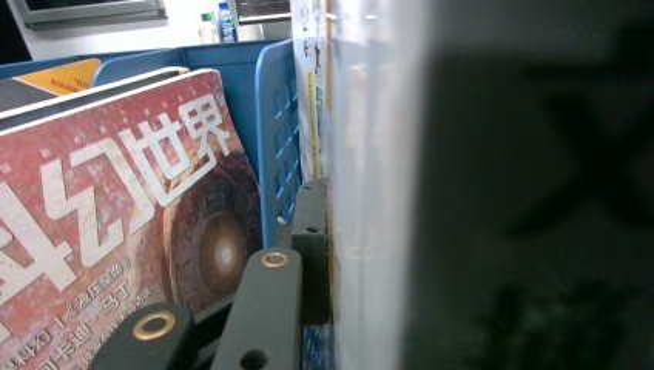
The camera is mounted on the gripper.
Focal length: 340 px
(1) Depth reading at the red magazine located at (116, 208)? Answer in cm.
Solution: Approx. 14.1 centimetres.
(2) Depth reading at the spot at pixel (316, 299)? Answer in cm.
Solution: Approx. 9.1 centimetres.
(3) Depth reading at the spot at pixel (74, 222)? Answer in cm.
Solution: Approx. 12.4 centimetres.
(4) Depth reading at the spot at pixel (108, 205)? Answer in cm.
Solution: Approx. 13.7 centimetres.
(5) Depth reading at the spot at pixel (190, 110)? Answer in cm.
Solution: Approx. 19.7 centimetres.
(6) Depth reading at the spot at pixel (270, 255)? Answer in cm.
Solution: Approx. 8.5 centimetres.
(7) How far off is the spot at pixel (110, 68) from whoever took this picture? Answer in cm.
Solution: Approx. 16.6 centimetres.
